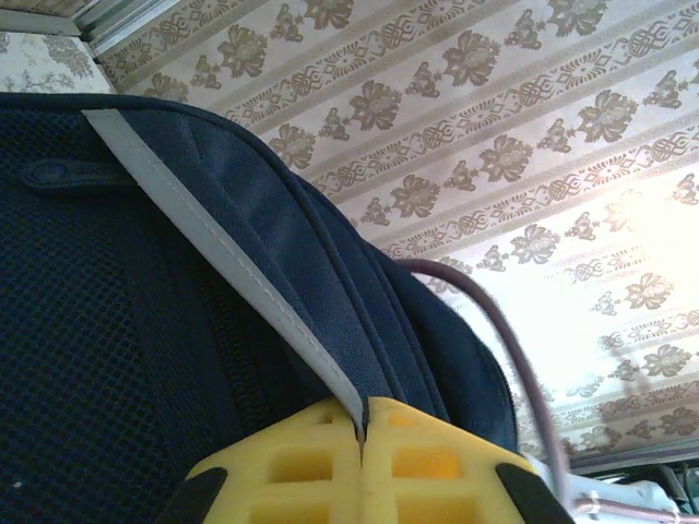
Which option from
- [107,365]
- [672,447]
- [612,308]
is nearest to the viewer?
[107,365]

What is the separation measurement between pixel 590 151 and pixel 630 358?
367mm

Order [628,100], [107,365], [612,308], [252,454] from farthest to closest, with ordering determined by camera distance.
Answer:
[612,308] → [628,100] → [107,365] → [252,454]

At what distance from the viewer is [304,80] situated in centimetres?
58.2

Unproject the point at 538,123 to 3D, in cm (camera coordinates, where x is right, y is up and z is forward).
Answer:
(25.0, 18.7, 56.8)

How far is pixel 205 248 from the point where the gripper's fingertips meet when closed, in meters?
0.051

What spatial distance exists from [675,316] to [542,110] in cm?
39.7

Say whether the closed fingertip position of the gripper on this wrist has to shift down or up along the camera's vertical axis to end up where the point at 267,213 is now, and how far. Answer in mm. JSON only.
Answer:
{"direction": "up", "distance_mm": 49}

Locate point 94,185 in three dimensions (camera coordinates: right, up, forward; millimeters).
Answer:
(-77, 23, 125)

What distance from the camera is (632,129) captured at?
0.556 meters

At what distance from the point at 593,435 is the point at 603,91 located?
60.6 centimetres

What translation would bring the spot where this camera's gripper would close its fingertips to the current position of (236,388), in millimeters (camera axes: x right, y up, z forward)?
(-32, 2, 17)

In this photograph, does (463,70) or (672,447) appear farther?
(672,447)

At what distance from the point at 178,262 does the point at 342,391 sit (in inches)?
2.63

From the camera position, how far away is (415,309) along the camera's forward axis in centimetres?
15.0

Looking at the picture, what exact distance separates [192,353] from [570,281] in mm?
665

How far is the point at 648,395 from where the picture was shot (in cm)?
73.2

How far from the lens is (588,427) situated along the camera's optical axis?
0.778 metres

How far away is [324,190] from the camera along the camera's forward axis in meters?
0.645

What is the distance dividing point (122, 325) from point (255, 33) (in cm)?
56.1

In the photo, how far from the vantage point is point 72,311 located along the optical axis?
108 mm

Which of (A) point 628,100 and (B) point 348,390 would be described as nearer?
(B) point 348,390

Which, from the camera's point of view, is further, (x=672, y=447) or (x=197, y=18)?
(x=672, y=447)

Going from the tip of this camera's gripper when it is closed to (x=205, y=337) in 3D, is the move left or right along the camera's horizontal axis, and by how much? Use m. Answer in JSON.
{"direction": "left", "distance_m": 0.042}

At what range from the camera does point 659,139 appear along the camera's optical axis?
55.7 centimetres

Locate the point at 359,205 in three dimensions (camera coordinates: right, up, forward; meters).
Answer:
(0.010, 0.087, 0.648)

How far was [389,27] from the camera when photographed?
0.541m
